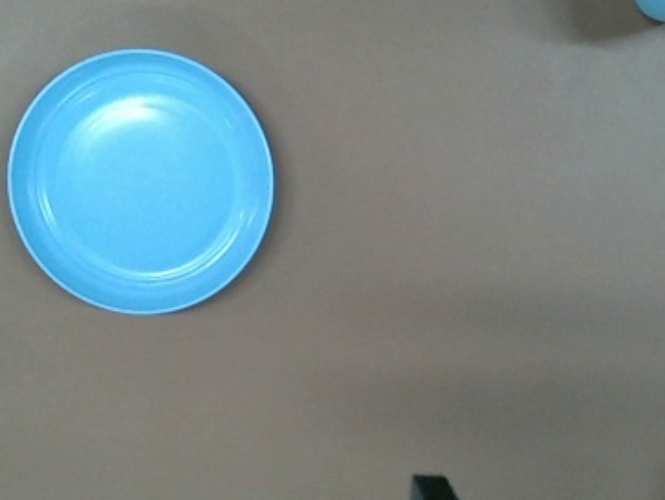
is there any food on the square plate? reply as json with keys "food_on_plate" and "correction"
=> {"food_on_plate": false, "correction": "the plate is round, not square"}
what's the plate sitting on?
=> the plate is sitting on a plain greyish-brown surface.
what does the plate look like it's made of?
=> it looks like it's made of shiny plastic.
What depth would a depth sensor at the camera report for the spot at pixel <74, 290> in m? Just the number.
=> 0.524
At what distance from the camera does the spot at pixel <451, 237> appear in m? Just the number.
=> 0.572
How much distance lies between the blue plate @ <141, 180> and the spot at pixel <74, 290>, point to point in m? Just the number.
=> 0.099
